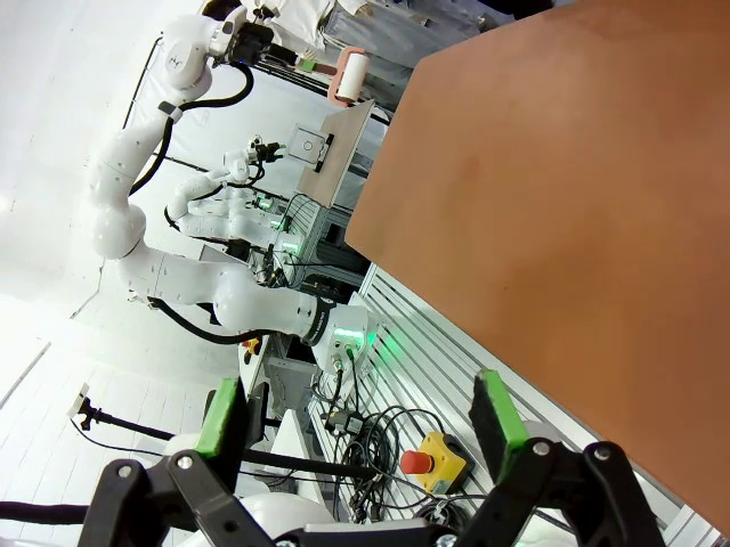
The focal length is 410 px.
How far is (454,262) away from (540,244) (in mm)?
199

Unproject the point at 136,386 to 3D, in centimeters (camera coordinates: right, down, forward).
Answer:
(-182.9, 84.0, 287.1)

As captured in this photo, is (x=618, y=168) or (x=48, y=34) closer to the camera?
(x=618, y=168)

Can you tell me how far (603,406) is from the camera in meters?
0.36

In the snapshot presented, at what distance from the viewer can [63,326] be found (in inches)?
118.31

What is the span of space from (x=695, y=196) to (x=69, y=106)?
13.362 ft

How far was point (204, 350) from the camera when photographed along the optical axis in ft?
12.50

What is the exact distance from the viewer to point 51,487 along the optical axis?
65.82 inches

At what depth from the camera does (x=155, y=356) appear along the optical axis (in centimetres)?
335.3

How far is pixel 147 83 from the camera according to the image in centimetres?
280.4

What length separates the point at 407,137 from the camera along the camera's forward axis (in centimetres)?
104.5

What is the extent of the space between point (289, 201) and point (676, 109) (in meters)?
2.78

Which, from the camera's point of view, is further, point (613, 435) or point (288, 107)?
point (288, 107)

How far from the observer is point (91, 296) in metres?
3.44

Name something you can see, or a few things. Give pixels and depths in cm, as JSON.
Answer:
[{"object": "red stop button", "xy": [420, 460], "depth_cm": 58.9}, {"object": "table", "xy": [572, 181], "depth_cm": 48.9}]

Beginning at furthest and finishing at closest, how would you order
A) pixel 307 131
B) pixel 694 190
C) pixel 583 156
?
pixel 307 131 > pixel 583 156 > pixel 694 190

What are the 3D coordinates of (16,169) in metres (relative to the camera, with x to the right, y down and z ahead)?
(-3.213, -1.035, 2.709)

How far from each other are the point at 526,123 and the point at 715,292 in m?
0.43
